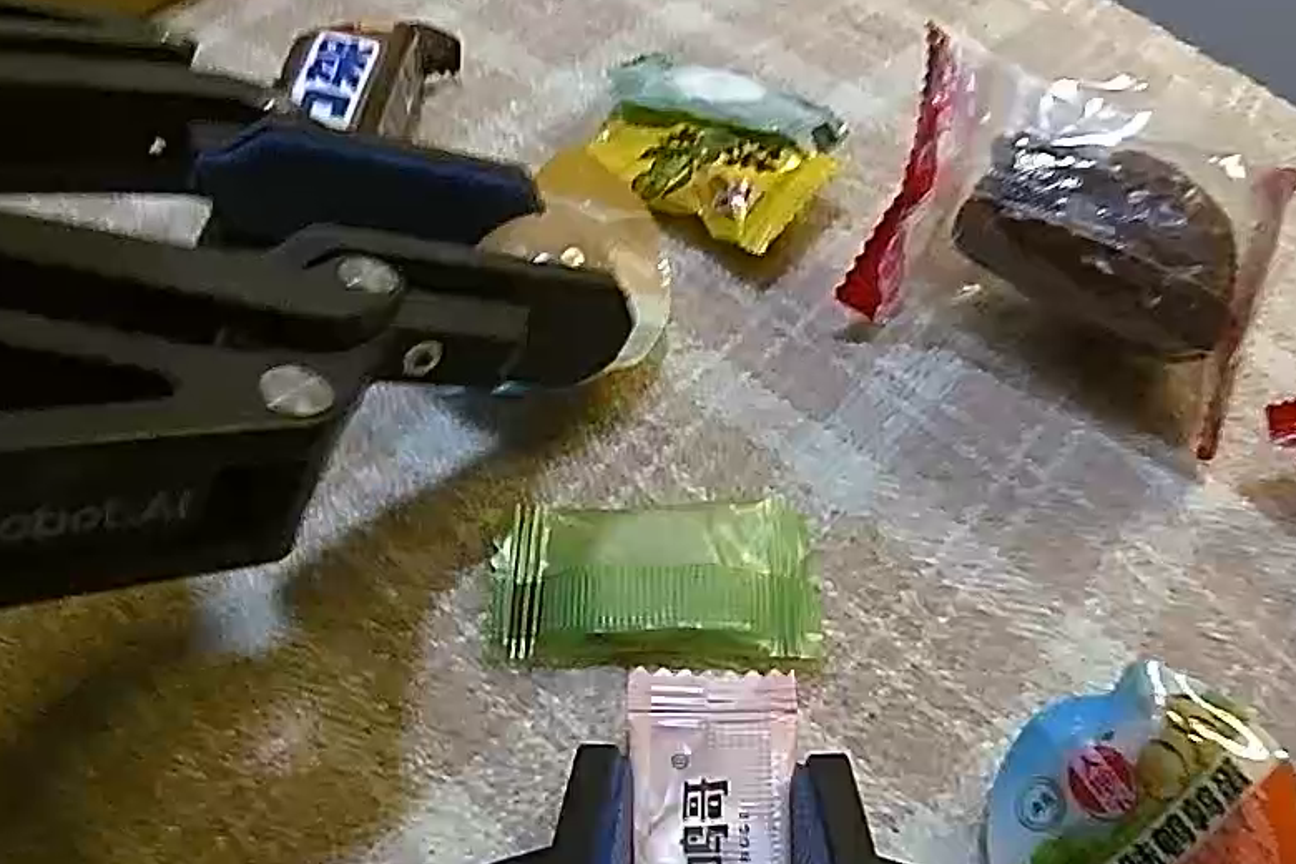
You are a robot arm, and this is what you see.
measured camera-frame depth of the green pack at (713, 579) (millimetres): 143
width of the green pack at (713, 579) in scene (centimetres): 2.3
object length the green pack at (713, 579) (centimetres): 4.7
